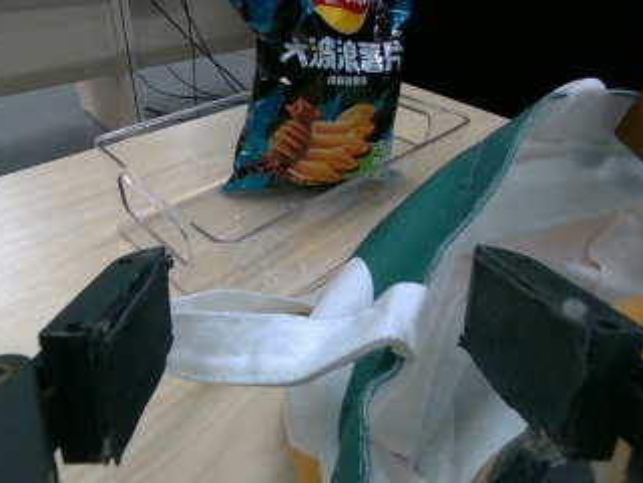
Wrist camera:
how far apart the white bag handle at pixel (280, 339) and the spot at pixel (617, 443)
Give it in centimetres. Answer: about 8.7 centimetres
The spot at pixel (205, 361) and the spot at pixel (326, 353): distance, in centimetres? Answer: about 4.0 centimetres
What's the distance to the spot at pixel (280, 93) from the camera position, in centimetres? Answer: about 32.0 centimetres
What's the range from the camera to the spot at pixel (609, 210), in centimetres? Answer: about 27.4 centimetres
The spot at pixel (617, 443): less than 4 centimetres from camera? Reply YES or NO. Answer: NO
